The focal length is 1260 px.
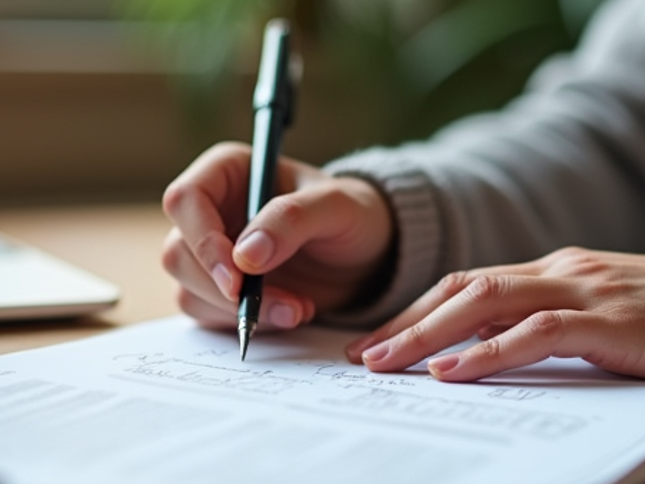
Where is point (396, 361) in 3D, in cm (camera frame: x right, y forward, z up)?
(3, 58, -6)

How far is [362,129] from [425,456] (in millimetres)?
1204

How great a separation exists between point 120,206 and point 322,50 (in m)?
0.41

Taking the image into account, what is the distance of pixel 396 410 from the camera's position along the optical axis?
0.50 m

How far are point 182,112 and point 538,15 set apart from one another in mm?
472

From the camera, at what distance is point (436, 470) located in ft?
1.37

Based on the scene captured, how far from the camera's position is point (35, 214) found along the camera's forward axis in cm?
121

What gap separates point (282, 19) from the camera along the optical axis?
5.13 feet

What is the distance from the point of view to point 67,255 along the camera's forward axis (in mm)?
958

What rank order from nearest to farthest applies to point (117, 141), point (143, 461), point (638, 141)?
point (143, 461) → point (638, 141) → point (117, 141)

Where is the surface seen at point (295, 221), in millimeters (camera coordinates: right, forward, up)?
(-14, 650, 11)

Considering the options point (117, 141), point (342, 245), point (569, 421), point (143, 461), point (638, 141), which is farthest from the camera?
point (117, 141)

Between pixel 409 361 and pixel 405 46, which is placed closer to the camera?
pixel 409 361

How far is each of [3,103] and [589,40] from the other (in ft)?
2.13

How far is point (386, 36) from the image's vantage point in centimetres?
157

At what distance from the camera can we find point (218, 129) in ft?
4.97

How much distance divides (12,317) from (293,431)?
0.30 m

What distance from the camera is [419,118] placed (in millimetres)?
1619

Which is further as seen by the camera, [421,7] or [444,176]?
[421,7]

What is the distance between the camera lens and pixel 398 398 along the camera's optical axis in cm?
52

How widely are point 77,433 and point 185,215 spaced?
241 mm

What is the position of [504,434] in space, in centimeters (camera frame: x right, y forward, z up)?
(7, 47, -7)
